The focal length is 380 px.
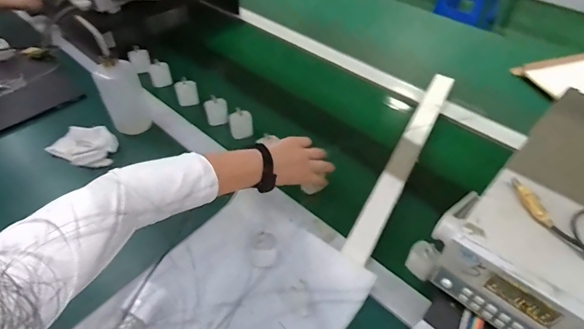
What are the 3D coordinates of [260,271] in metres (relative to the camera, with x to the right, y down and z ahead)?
(-0.047, 0.160, 0.563)

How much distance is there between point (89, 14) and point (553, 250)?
3.290 ft

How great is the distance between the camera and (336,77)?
4.026 feet

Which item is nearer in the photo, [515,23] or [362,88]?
[362,88]

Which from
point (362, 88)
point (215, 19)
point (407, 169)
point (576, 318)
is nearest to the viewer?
point (576, 318)

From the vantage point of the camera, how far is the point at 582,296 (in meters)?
0.32

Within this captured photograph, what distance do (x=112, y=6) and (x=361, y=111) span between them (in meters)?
0.81

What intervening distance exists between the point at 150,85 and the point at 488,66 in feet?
3.35

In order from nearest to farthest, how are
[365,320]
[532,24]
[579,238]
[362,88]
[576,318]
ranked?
1. [576,318]
2. [579,238]
3. [365,320]
4. [362,88]
5. [532,24]

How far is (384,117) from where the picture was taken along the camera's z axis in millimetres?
1312

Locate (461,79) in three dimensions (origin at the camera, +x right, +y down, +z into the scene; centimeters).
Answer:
(56.3, -28.3, 125.1)

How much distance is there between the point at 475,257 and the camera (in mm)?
365

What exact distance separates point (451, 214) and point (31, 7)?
1.23 meters

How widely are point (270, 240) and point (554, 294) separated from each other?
0.34 meters

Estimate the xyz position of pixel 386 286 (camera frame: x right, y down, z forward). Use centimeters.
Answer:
(13.8, 17.7, 54.9)

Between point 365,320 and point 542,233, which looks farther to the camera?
point 365,320

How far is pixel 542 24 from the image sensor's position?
210.0 cm

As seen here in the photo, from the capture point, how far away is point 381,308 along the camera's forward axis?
0.51 meters

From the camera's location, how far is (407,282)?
57.1 centimetres

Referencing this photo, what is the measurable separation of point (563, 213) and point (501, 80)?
96.5 centimetres

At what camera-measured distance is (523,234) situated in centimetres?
36.8

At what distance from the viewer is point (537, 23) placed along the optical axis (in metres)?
2.15

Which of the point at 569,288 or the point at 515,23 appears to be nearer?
the point at 569,288
